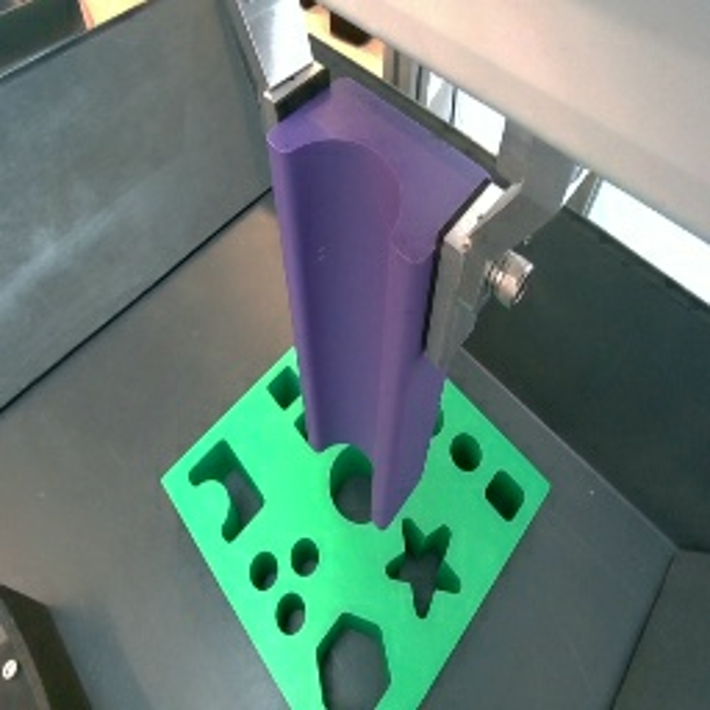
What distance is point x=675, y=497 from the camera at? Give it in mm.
347
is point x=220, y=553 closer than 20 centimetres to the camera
no
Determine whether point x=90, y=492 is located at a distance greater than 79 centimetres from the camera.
no
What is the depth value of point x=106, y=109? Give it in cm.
46.8
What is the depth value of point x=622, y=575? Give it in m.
0.357
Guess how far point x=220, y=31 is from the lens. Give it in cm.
52.5
